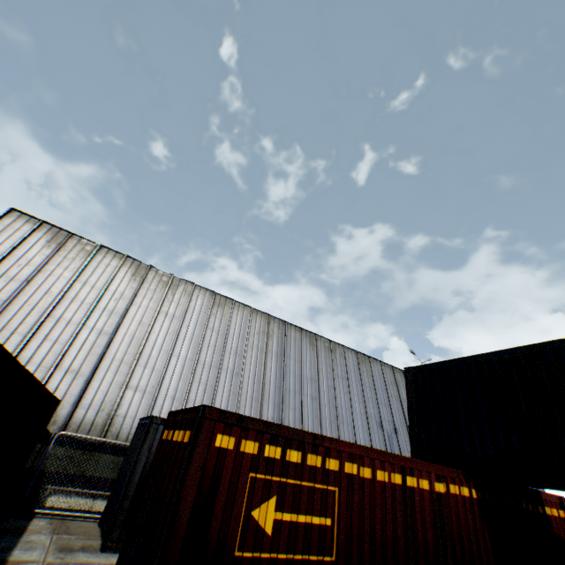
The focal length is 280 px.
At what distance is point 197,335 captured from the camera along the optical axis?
54.7 ft

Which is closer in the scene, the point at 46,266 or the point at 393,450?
the point at 46,266

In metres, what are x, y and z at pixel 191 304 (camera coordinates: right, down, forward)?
(-5.73, 1.36, 17.72)

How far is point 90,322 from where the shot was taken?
13898mm

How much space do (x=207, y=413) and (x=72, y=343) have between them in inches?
471

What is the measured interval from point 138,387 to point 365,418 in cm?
1529

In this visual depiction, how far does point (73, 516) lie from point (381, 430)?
18228mm

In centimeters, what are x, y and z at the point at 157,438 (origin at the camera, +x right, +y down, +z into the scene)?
(-364, 454, 823)

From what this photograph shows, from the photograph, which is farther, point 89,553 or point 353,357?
point 353,357

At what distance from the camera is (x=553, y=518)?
839 cm

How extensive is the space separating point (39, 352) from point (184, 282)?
800 cm

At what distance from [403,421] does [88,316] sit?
22.8 meters

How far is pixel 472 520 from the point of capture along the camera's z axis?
6691 millimetres

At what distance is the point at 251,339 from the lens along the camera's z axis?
61.4ft

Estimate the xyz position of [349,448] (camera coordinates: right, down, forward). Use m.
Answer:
(1.34, 3.33, 5.66)

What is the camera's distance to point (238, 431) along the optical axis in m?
4.71

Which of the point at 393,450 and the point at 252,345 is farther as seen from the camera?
the point at 393,450

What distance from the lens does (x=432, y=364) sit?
30.8 feet

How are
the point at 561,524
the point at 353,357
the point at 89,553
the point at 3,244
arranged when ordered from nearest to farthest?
the point at 89,553 → the point at 561,524 → the point at 3,244 → the point at 353,357

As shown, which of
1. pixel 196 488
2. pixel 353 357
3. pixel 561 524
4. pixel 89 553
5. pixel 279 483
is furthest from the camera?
pixel 353 357

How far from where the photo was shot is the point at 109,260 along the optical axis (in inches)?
645

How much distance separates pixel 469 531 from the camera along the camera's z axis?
255 inches

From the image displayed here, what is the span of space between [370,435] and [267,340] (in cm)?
971
